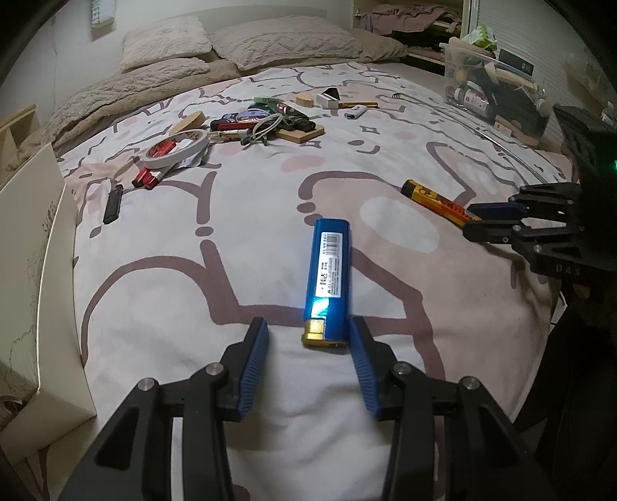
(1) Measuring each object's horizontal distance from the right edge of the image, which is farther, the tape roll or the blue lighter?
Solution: the tape roll
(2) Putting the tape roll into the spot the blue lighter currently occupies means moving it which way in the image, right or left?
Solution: right
